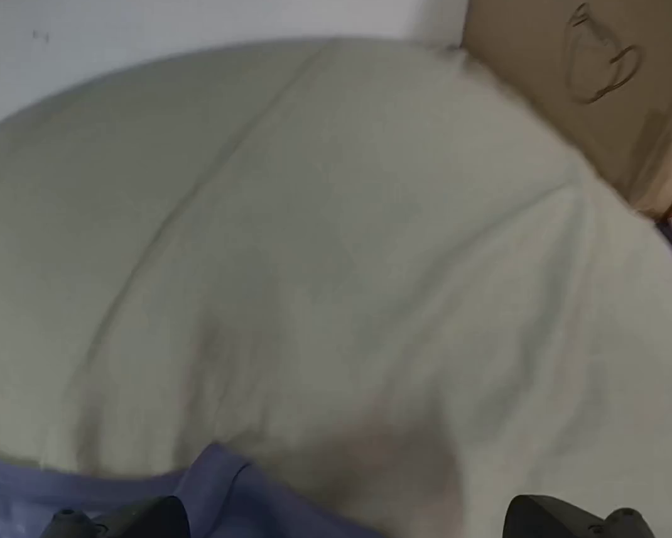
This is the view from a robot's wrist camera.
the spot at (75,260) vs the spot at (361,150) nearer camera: the spot at (75,260)
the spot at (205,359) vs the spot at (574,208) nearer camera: the spot at (205,359)
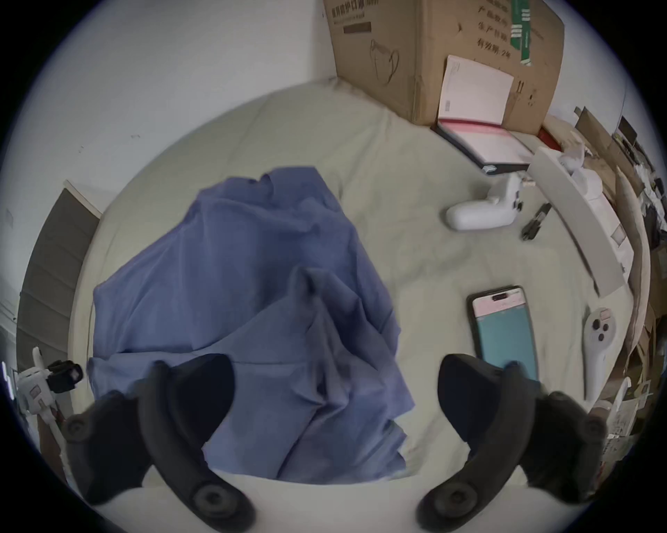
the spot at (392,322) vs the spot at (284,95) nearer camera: the spot at (392,322)
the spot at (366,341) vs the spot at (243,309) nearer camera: the spot at (366,341)
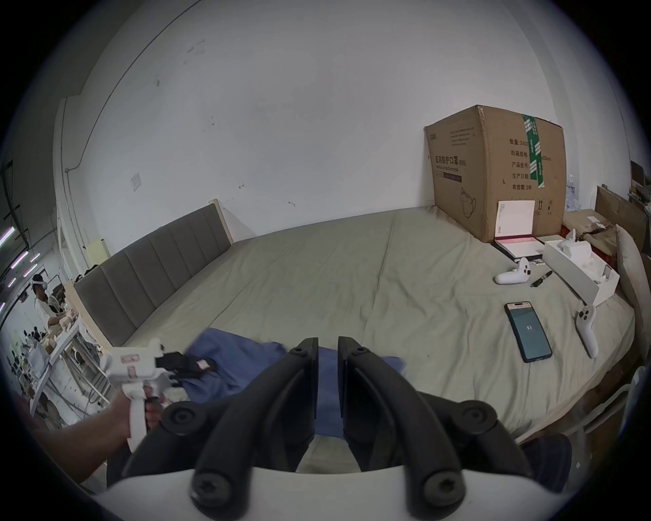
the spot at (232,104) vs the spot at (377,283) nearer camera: the spot at (377,283)
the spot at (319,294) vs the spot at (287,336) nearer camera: the spot at (287,336)
